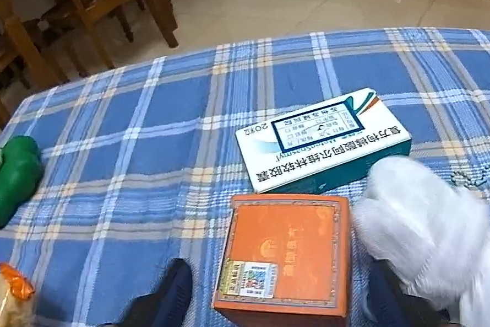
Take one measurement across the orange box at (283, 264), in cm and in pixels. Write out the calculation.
Actual size ≈ 4.3 cm
Endpoints: (222, 260), (350, 270)
Size in pixels = √((350 − 222)² + (270 − 260)²) = 128 px
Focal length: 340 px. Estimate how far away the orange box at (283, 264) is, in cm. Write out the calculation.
Depth = focal length × actual size / size in pixels = 340 × 4.3 / 128 = 11.4 cm
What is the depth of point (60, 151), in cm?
25.0
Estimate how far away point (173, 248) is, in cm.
17.6
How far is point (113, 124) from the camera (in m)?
0.256
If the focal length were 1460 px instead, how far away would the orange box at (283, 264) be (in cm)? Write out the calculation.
Depth = focal length × actual size / size in pixels = 1460 × 4.3 / 128 = 49.0 cm
